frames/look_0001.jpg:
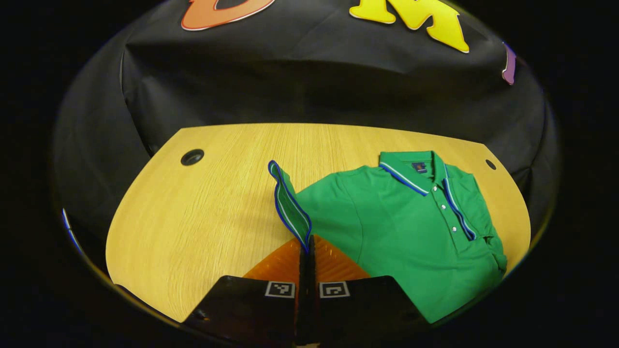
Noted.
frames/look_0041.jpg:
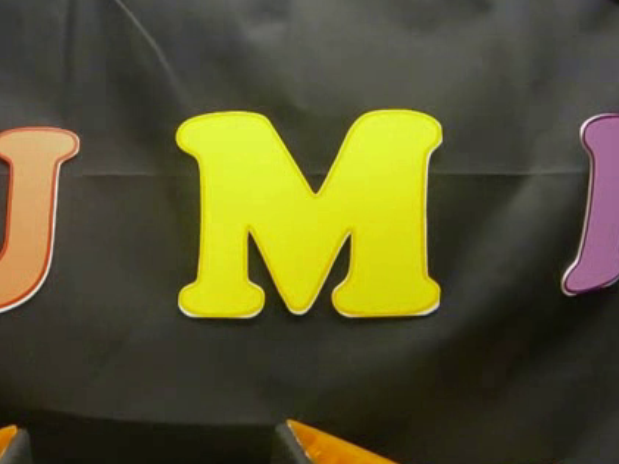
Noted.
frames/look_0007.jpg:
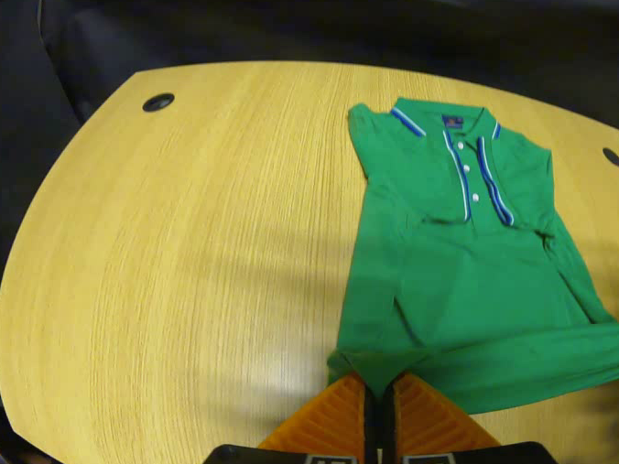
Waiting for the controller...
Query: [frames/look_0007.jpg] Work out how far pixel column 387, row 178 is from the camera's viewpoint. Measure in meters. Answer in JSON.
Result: {"value_m": 0.285}
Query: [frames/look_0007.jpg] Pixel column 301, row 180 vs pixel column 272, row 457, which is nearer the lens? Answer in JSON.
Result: {"value": "pixel column 272, row 457"}
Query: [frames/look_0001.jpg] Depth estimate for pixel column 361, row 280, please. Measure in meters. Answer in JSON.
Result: {"value_m": 0.055}
